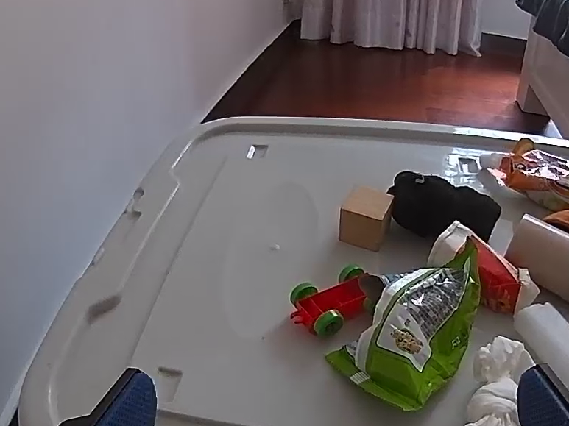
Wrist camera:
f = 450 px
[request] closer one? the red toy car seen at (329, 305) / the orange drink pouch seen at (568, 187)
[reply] the red toy car
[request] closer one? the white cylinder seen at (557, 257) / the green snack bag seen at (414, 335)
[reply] the green snack bag
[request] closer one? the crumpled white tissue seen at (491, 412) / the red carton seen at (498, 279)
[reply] the crumpled white tissue
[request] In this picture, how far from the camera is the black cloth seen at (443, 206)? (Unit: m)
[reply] ~0.35 metres
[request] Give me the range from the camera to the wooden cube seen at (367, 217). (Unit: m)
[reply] ~0.35 metres
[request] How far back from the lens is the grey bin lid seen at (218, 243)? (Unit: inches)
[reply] ~14 inches
